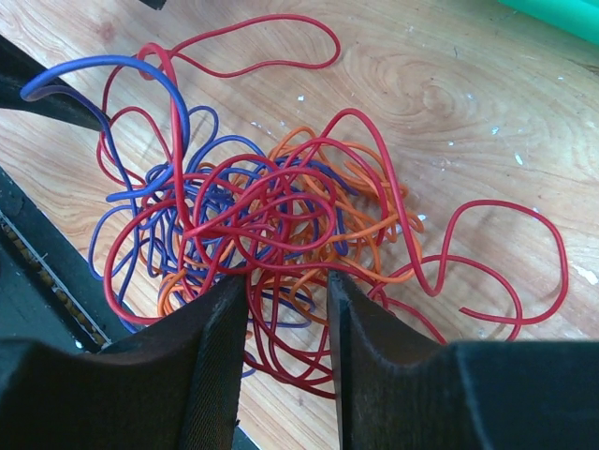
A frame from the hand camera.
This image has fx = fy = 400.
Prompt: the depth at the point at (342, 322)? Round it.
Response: 10 cm.

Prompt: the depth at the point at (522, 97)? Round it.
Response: 15 cm.

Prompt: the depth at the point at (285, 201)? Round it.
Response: 14 cm.

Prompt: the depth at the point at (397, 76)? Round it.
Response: 17 cm.

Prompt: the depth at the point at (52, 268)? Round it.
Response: 27 cm.

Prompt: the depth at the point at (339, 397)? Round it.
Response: 11 cm.

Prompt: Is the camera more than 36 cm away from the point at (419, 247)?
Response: No.

